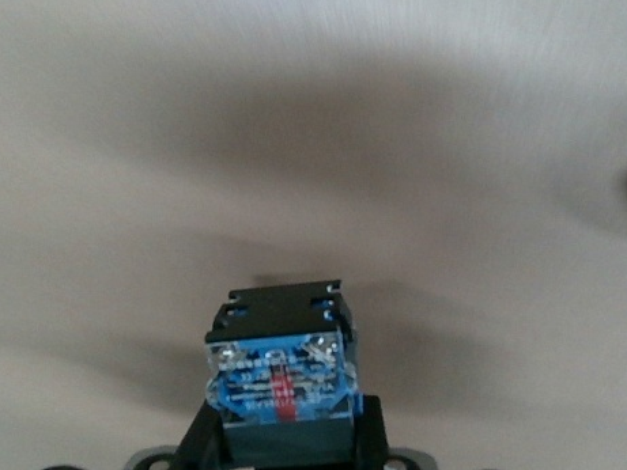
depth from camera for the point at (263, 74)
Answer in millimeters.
About 149 millimeters.

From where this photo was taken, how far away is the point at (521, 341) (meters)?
About 0.168 meters.

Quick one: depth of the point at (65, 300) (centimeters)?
About 17.9 centimeters.

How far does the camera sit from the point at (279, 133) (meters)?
About 0.154 meters.

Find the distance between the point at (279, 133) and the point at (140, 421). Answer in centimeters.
About 11.7 centimeters.

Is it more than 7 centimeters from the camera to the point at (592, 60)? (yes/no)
Yes.

